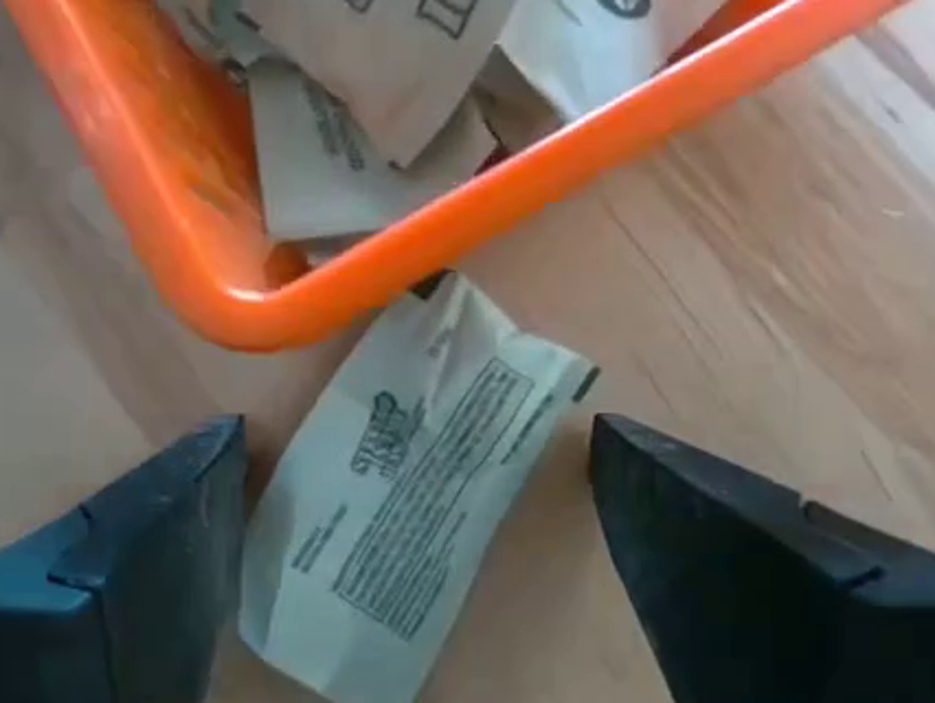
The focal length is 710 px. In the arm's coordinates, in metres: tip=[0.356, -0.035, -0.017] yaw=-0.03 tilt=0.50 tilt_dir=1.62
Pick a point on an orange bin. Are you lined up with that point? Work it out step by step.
Orange bin: pixel (167, 185)
Spot straight below the gripper: (432, 441)
Offset right in the image ≈ -0.024 m
Offset up in the image ≈ 0.021 m
Image right, in the arm's axes = (cos(yaw), sin(yaw)) = (cos(-0.03), sin(-0.03)) = (1.000, -0.030)
Image up, in the arm's axes = (-sin(yaw), cos(yaw)) = (0.030, 1.000)
Move = offset right × image right + offset up × image up = -0.024 × (1.000, -0.030) + 0.021 × (0.030, 1.000) = (-0.023, 0.022) m
Goal = tip + move = (0.356, -0.035) + (-0.023, 0.022) = (0.333, -0.013) m
Distance to move = √((-0.023)² + 0.022²) = 0.032 m
Lined up (within 0.02 m)? 0.032 ≥ 0.02, so no
